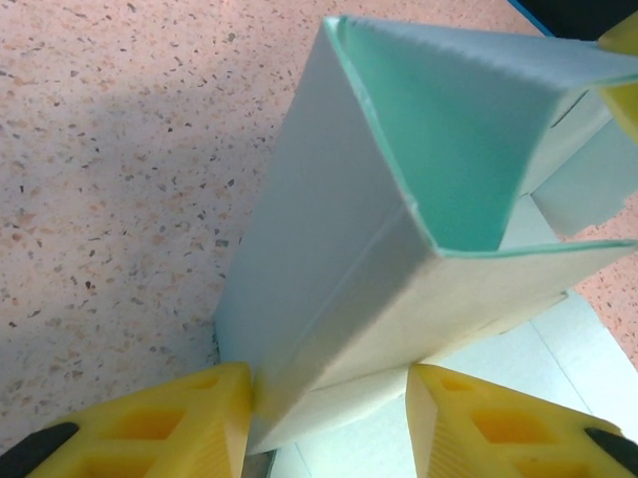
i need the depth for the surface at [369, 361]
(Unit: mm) About 76 millimetres.
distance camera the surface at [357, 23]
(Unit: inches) 2.5 inches or so.
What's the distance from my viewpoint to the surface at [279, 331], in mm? It's about 83 millimetres away.
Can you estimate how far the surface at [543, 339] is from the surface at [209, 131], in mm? Roughly 189 millimetres in a straight line.
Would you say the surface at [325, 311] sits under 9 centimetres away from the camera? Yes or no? yes
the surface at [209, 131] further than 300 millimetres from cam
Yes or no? no
